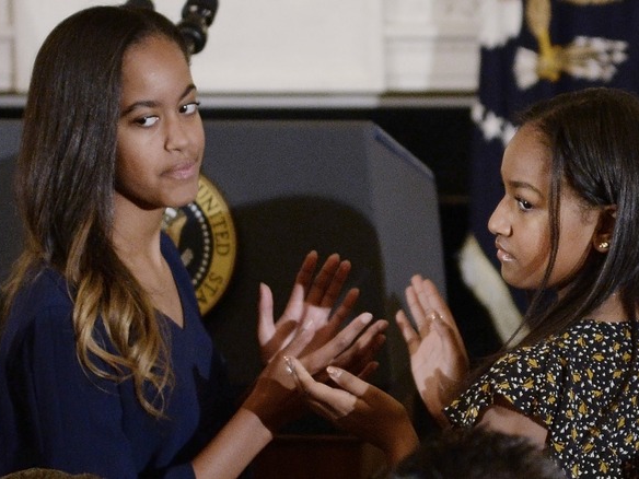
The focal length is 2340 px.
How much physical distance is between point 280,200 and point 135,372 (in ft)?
3.47

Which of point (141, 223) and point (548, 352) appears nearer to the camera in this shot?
point (548, 352)

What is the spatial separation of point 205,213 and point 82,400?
1149mm

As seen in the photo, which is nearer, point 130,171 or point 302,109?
point 130,171

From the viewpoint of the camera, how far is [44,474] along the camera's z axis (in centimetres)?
226

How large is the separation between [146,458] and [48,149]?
0.45 metres

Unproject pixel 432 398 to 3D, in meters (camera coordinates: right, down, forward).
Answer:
(0.17, 0.24, 3.53)

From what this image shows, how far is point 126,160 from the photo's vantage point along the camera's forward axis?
3329 mm

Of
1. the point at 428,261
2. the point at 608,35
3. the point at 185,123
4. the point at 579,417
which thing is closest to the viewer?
the point at 579,417

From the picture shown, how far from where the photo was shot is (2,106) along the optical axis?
7474 millimetres

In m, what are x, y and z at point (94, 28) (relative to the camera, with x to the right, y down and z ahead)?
(-0.31, -0.29, 3.26)

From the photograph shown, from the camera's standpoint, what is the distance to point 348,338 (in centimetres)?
355

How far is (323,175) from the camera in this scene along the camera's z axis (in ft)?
13.5

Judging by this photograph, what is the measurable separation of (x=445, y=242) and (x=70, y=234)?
3.94m

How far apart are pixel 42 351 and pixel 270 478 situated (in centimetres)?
129

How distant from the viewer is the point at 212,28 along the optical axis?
716 centimetres

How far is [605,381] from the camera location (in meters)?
2.91

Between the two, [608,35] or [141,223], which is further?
[608,35]

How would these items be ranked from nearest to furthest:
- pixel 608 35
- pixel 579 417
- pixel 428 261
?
pixel 579 417, pixel 428 261, pixel 608 35

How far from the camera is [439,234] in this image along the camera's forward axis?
17.2 ft

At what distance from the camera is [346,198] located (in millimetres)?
4070

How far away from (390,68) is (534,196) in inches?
160

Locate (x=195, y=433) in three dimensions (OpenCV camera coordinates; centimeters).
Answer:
(-18, 29, 344)
